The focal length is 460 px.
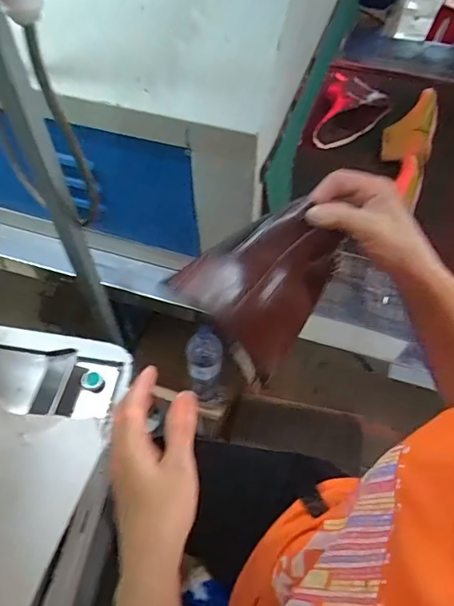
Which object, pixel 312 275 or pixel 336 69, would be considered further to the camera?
pixel 336 69

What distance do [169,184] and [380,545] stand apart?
60.9 cm

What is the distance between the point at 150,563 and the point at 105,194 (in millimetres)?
654

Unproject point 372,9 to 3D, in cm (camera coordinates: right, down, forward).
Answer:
(49.0, -98.9, 156.0)

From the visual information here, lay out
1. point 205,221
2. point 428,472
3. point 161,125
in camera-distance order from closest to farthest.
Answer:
point 428,472 < point 161,125 < point 205,221

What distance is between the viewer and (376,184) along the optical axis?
41.2 centimetres

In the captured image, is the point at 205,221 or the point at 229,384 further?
the point at 229,384

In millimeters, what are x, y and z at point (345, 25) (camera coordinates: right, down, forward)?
(301, -705, 1174)

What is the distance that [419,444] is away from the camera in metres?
0.354

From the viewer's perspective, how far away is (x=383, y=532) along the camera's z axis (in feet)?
1.082

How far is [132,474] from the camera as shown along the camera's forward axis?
0.328 m

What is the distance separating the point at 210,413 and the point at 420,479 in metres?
0.955

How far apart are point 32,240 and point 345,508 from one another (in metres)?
0.830

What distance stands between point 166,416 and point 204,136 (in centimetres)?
44.4

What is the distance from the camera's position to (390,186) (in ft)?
1.353

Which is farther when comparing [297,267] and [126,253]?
[126,253]

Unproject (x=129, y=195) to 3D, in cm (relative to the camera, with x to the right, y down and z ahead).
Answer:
(-17.1, -18.9, 81.3)

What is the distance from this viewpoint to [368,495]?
364 millimetres

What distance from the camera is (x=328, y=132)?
1192 millimetres

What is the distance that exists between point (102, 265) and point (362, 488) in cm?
73.7

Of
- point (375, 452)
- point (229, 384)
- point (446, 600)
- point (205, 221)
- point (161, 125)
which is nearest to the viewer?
point (446, 600)

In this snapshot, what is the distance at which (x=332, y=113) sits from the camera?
1152 millimetres

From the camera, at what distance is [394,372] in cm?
85.0
